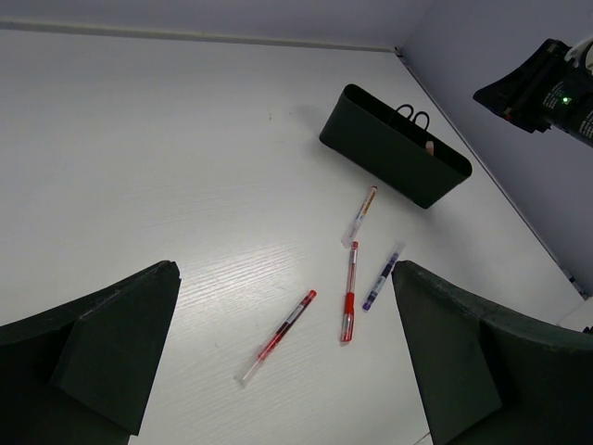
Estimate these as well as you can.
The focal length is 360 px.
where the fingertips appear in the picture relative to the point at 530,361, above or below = above
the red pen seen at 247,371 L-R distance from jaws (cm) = left: 4.8
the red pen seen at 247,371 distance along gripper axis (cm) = 4.1
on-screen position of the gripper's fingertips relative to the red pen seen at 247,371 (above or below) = above
